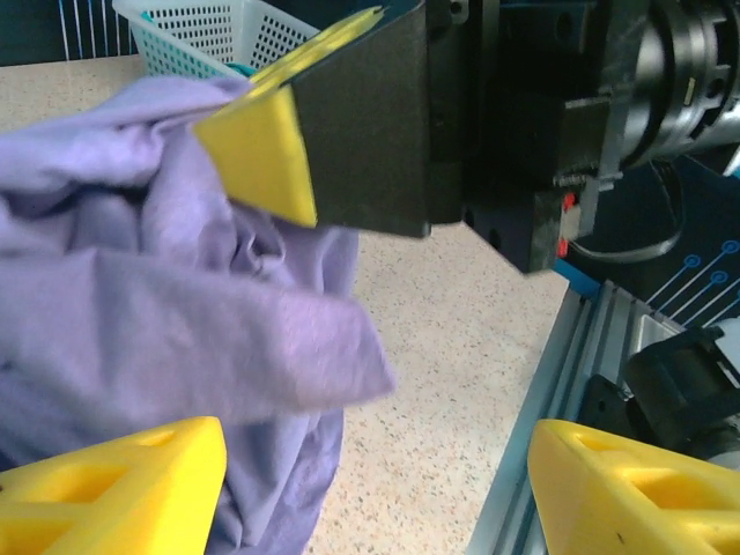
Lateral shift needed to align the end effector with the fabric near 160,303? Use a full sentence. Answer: The side offset from the fingertips to the fabric near 160,303 works out to 4.8 cm left.
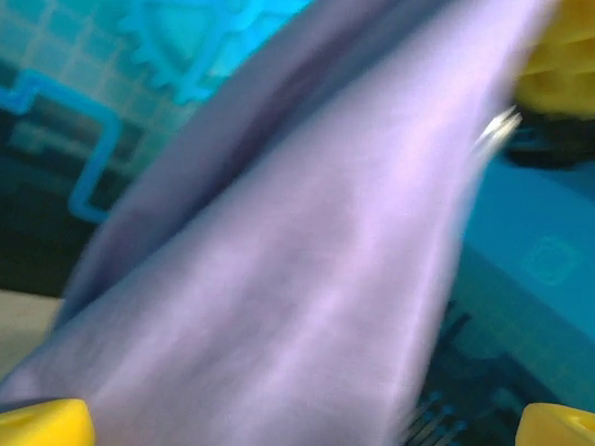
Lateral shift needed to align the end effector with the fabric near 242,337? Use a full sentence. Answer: The side offset from the fingertips to the fabric near 242,337 works out to 1.5 cm left.
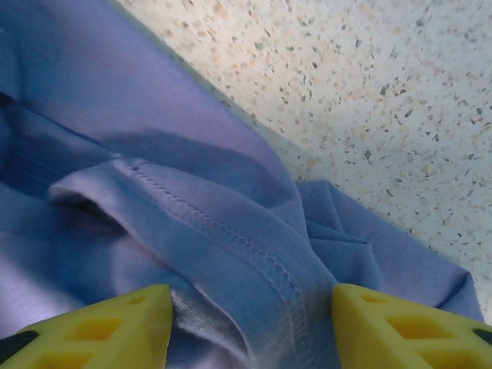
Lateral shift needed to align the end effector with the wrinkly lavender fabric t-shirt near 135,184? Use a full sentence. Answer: The side offset from the fingertips to the wrinkly lavender fabric t-shirt near 135,184 works out to 3.9 cm left.
